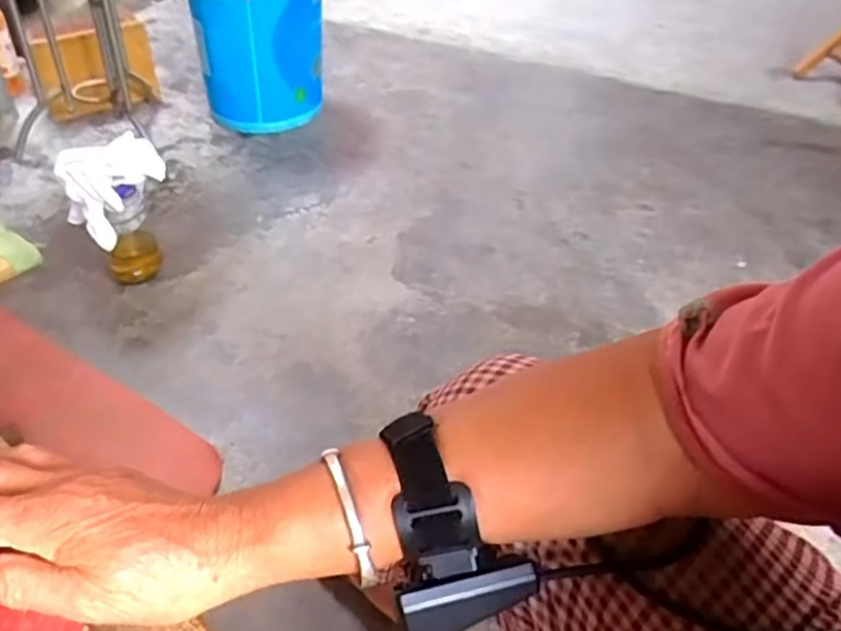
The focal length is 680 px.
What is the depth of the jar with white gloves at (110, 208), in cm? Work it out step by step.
Opposite edges: (126, 131), (126, 284)
True span ≈ 24.5 cm
Span in pixels = 284 - 131 = 153 px
Distance = focal length * true span / span in pixels = 680 * 24.5 / 153 = 108.9 cm
